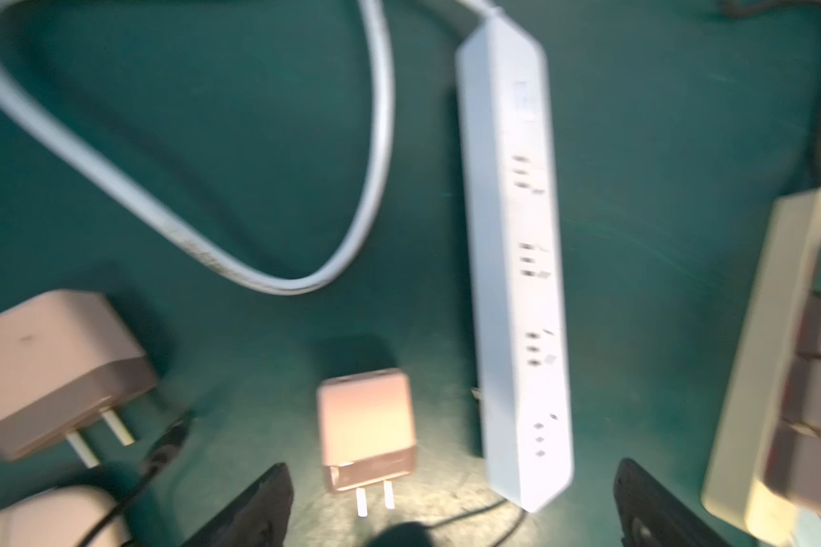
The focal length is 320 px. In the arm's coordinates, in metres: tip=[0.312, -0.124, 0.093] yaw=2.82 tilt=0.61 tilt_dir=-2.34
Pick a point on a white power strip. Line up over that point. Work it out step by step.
White power strip: pixel (514, 297)
Spot straight below the gripper: (415, 409)
Error right in the image ≈ 0.047 m
Error up in the image ≈ 0.049 m
Image right, in the arm's axes = (cos(yaw), sin(yaw)) = (cos(2.82), sin(2.82)) = (-0.949, 0.316)
Image up, in the arm's axes = (-sin(yaw), cos(yaw)) = (-0.316, -0.949)
Move = error right × image right + error up × image up = 0.047 × (-0.949, 0.316) + 0.049 × (-0.316, -0.949) = (-0.060, -0.032) m
Goal = tip + move = (0.312, -0.124) + (-0.060, -0.032) = (0.252, -0.156) m
Distance to move = √((-0.060)² + (-0.032)²) = 0.068 m
Lined up already (within 0.02 m)? 0.068 ≥ 0.02, so no
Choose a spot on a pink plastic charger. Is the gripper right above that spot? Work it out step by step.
Pink plastic charger: pixel (365, 436)
Spot straight below the gripper: (415, 409)
Error right in the image ≈ -0.023 m
Error up in the image ≈ -0.009 m
Image right, in the arm's axes = (cos(yaw), sin(yaw)) = (cos(2.82), sin(2.82)) = (-0.949, 0.316)
Image up, in the arm's axes = (-sin(yaw), cos(yaw)) = (-0.316, -0.949)
Move = error right × image right + error up × image up = -0.023 × (-0.949, 0.316) + (-0.009) × (-0.316, -0.949) = (0.025, 0.001) m
Goal = tip + move = (0.312, -0.124) + (0.025, 0.001) = (0.337, -0.123) m
Distance to move = √(0.025² + 0.001²) = 0.025 m
Lined up (within 0.02 m)? 0.025 ≥ 0.02, so no
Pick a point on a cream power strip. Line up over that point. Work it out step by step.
Cream power strip: pixel (759, 371)
Spot straight below the gripper: (415, 409)
Error right in the image ≈ 0.249 m
Error up in the image ≈ 0.003 m
Image right, in the arm's axes = (cos(yaw), sin(yaw)) = (cos(2.82), sin(2.82)) = (-0.949, 0.316)
Image up, in the arm's axes = (-sin(yaw), cos(yaw)) = (-0.316, -0.949)
Move = error right × image right + error up × image up = 0.249 × (-0.949, 0.316) + 0.003 × (-0.316, -0.949) = (-0.237, 0.076) m
Goal = tip + move = (0.312, -0.124) + (-0.237, 0.076) = (0.075, -0.048) m
Distance to move = √((-0.237)² + 0.076²) = 0.249 m
Lined up already (within 0.02 m)? 0.249 ≥ 0.02, so no
